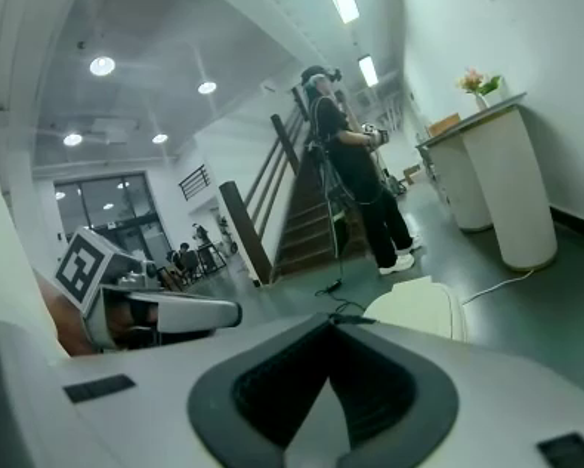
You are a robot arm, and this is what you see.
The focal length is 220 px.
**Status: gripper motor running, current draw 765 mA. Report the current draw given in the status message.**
The current draw is 765 mA.

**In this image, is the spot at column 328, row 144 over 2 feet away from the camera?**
yes

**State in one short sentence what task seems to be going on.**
A person wearing headgear and holding a device seems to be operating or testing robotic equipment.

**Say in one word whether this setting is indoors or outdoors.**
Indoors

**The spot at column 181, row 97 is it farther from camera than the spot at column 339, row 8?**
yes

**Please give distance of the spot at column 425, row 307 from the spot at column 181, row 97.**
~22.4 feet

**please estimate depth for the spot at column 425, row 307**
~1.3 feet

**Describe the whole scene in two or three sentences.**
A tilted wide-angle view shows a bright room with white walls, ceiling lights and a dark floor. A person in dark clothes and headgear stands near a staircase, with a counter holding flowers to the right. Gripper parts fill the foreground, and a black-and-white square marker is visible on the left.

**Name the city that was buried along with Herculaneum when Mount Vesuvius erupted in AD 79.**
Pompeii was buried along with Herculaneum.

